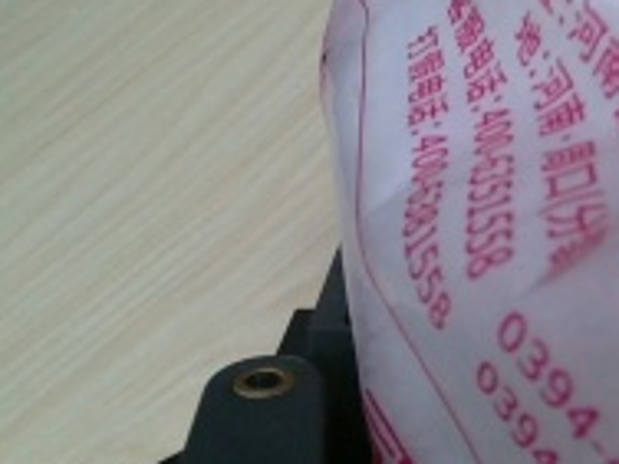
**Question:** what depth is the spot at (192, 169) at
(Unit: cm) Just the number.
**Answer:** 26.3

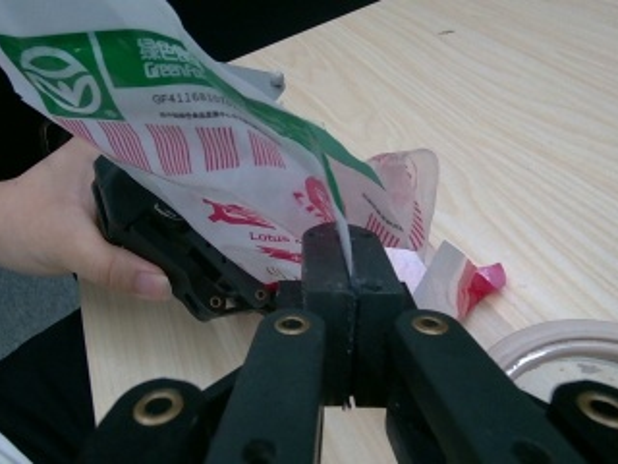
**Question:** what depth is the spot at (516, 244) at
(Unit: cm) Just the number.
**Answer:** 24.6

